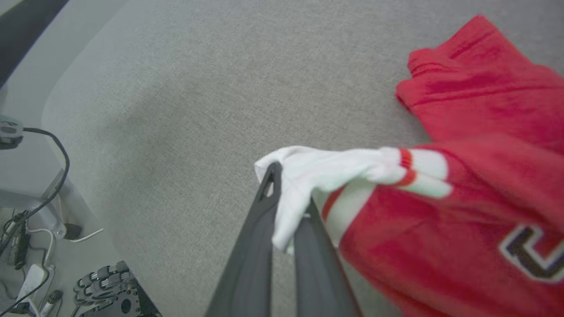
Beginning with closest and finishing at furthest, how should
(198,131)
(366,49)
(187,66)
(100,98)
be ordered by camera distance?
(366,49) → (198,131) → (187,66) → (100,98)

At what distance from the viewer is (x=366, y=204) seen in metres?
0.12

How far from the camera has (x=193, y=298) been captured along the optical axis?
6.84 inches

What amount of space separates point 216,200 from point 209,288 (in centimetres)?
7.0

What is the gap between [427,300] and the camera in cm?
11.2

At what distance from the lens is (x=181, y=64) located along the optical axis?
10.27 inches

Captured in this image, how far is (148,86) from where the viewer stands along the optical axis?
10.55 inches

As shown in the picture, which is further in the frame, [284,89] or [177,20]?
[177,20]

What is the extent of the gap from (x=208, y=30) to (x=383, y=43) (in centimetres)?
21.1

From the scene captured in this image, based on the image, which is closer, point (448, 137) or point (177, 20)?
point (448, 137)

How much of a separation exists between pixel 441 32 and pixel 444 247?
17.8cm

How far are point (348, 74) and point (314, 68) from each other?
3.2 cm

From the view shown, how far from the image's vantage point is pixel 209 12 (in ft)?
0.95

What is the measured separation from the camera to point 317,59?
20.3 cm

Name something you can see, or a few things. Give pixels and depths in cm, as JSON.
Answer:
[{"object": "garment", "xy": [440, 246], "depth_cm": 11.6}]

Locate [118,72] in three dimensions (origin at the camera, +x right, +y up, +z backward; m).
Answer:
(-0.236, 0.120, -0.305)

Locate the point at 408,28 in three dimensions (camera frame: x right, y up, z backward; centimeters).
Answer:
(11.6, 11.5, -19.0)

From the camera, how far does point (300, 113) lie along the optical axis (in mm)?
186
